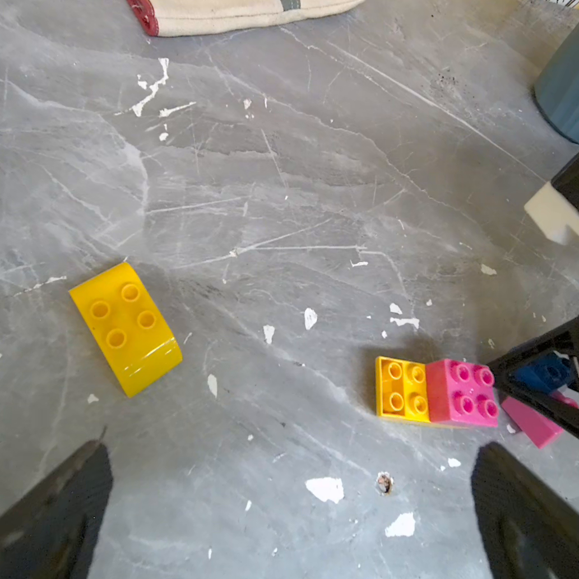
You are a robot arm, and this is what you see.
From the viewpoint of this photo, the yellow oblong studded plastic brick at (131,332) is 0.19 meters away.
Straight-line range from the fingertips to the pink brick at (457,383): 0.15 meters.
Lining my fingers up with the yellow oblong studded plastic brick at (131,332) takes a sideways move of 0.08 meters left.
